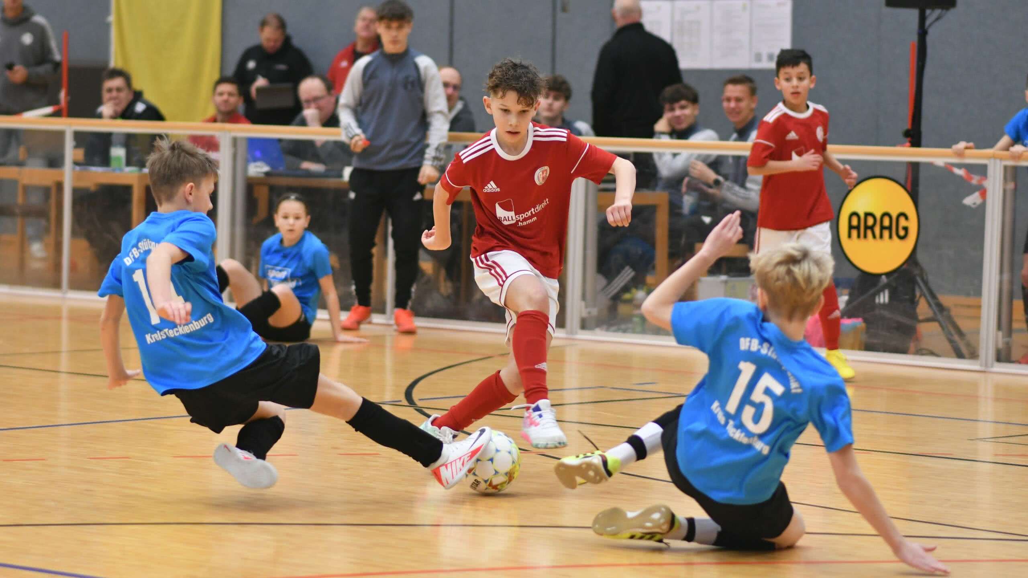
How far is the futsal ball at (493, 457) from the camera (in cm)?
783.6
